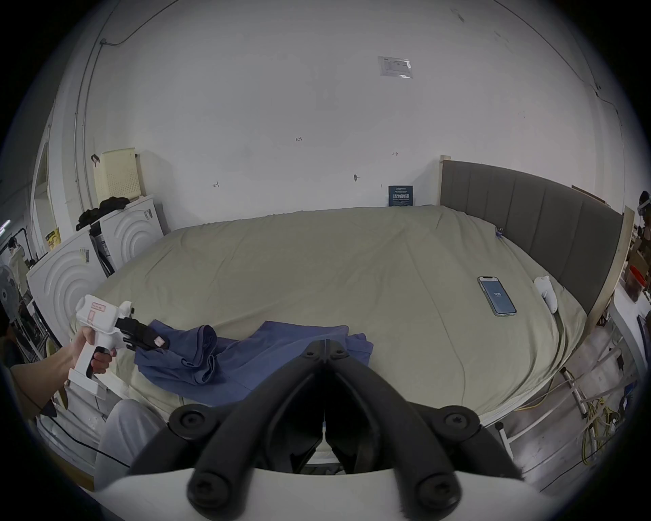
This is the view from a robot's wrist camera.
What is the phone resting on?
the bed with the green sheet
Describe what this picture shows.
A wide-angle view of a bed with a pale green sheet and a grey headboard, with a crumpled blue cloth and a phone on it, while a person at the left holds a white hand-held gripper and black gripper jaws fill the bottom edge.
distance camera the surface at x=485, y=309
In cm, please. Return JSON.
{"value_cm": 33.7}
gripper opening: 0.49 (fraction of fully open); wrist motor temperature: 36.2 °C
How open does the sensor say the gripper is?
0.49 of fully open
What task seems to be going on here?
handling or folding fabric on a bed
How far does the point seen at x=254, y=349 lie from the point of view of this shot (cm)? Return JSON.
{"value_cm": 30.8}
